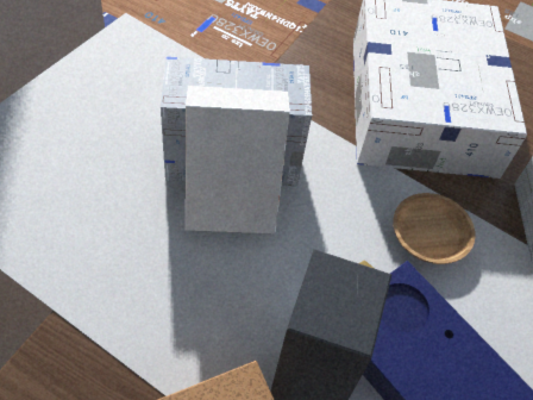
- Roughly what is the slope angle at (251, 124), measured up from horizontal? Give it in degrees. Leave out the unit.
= 73
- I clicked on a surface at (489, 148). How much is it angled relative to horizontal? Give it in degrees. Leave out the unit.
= 90
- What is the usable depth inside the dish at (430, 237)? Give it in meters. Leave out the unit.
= 0.008
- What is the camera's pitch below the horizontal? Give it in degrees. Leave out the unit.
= 55
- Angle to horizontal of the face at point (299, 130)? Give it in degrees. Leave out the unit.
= 90
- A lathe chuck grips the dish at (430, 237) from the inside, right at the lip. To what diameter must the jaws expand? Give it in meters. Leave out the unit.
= 0.047
